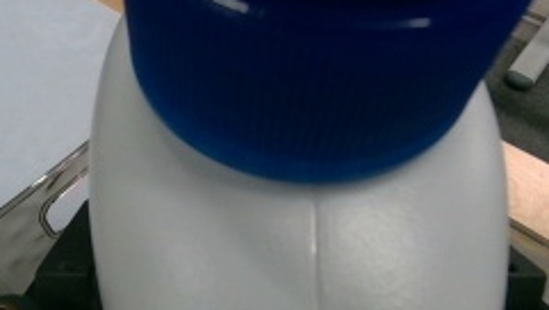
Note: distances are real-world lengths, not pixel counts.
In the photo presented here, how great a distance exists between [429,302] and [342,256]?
0.042 ft

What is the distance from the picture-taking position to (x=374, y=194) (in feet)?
0.22

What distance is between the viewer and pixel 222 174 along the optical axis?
0.218 ft

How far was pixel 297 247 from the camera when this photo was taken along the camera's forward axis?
0.06 meters

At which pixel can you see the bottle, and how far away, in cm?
(297, 263), 6.2 cm

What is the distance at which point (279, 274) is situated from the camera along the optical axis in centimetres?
6.2

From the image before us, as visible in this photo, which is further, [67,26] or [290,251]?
[67,26]

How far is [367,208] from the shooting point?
66mm

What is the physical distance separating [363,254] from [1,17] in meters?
0.40

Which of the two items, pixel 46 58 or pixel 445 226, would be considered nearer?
pixel 445 226

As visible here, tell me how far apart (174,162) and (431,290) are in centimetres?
3.8

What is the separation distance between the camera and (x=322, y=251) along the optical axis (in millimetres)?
63

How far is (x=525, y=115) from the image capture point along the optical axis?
1264 millimetres

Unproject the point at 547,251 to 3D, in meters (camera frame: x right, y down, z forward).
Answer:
(0.111, 0.040, 0.212)

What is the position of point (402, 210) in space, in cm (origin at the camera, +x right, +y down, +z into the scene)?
(1.7, 0.7, 6.7)

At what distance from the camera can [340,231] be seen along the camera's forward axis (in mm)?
64

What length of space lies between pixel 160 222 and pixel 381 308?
0.03 m
